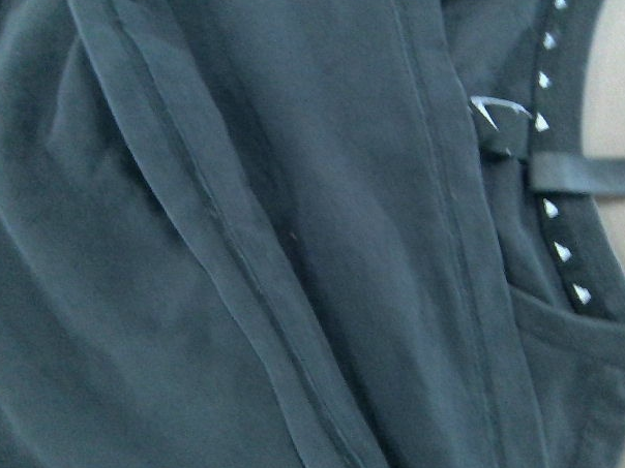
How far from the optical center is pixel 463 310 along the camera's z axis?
20.1 cm

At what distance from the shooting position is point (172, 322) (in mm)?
198

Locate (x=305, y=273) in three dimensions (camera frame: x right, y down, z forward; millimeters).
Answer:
(-3, 17, 201)

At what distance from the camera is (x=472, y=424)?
0.193 meters

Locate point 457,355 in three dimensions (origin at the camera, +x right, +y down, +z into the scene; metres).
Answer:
(0.060, 0.051, 0.198)

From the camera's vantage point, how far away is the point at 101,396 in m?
0.194

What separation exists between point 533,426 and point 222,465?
12.7 cm

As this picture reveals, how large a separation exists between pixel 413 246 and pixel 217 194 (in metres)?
0.086

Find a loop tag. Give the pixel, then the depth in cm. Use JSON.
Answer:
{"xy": [587, 175], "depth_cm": 20.6}

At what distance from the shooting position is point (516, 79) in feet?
0.724

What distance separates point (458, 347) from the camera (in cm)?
19.9

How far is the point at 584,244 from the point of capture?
0.204 metres

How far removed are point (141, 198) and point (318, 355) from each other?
0.100m

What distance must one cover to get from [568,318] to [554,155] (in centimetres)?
7.1

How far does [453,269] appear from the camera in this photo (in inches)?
8.00

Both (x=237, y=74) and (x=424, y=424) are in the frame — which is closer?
(x=424, y=424)

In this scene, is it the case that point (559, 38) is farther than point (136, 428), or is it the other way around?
point (559, 38)
